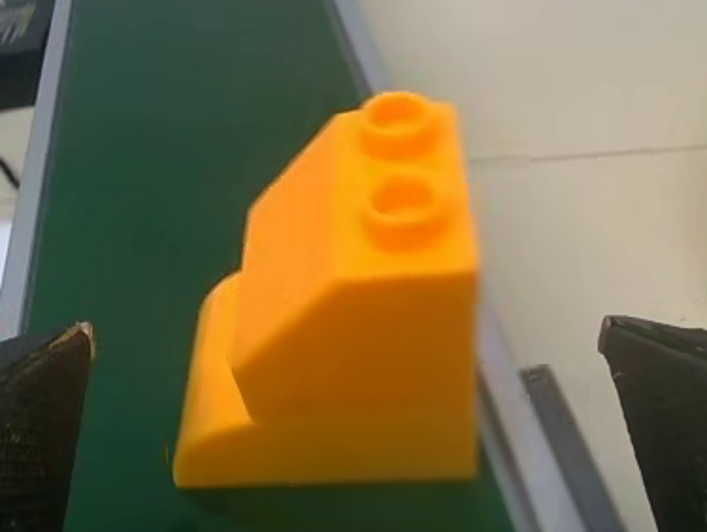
(1) Can you estimate how far the yellow-orange block located at x=345, y=312 is from the surface at x=157, y=283?
Solution: 3 in
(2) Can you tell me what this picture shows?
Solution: A close-up of yellow-orange toy building blocks stacked over a dark green surface with grey edges, with a dark gripper finger on each side and a pale tiled floor beyond.
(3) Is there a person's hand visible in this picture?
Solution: No, there isn't.
